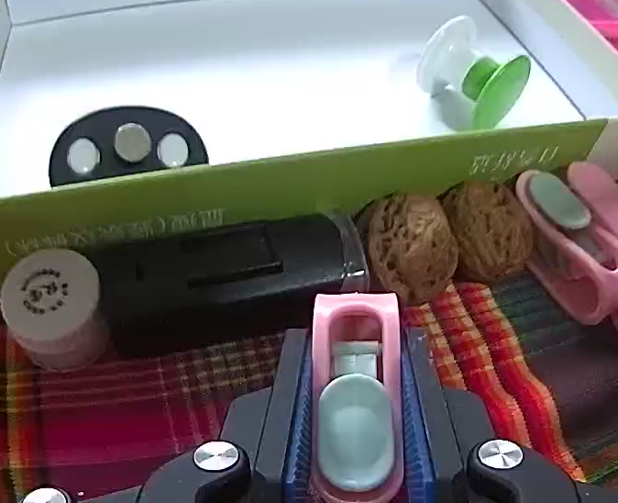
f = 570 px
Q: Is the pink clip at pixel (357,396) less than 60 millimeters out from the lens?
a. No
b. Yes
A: a
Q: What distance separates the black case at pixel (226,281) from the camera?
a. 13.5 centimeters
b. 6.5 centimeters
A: a
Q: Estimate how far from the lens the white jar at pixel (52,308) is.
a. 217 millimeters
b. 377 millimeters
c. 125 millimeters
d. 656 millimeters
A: c
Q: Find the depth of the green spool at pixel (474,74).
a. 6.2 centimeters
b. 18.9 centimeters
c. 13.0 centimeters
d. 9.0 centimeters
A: b
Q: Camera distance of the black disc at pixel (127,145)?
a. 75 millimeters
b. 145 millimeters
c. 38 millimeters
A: b
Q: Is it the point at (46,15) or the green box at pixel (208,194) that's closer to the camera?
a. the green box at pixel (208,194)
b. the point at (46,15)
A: a
